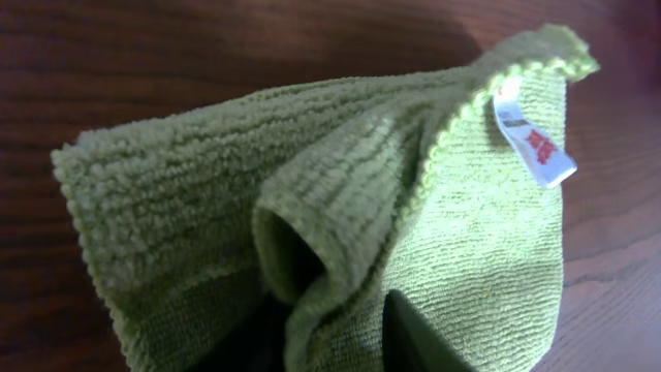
[request] Depth difference? the spot at pixel column 583, row 21 vs. the spot at pixel column 415, row 230. No need to be exact.
[reply] ~12 cm.
[request] Distance between the spot at pixel column 583, row 21 and the spot at pixel column 333, row 137 please
No need to be exact.
[reply] ~25 cm.
[request] Check whether the distance from the camera to the spot at pixel column 333, row 137 is below 10 cm.
[reply] Yes.
[request] Find the distance between the spot at pixel column 453, row 256 and the camera. No need to be exact.
[reply] ~12 cm.
[request] I'd like the distance from the camera to the spot at pixel column 643, row 128. No need to be exact.
[reply] ~28 cm.
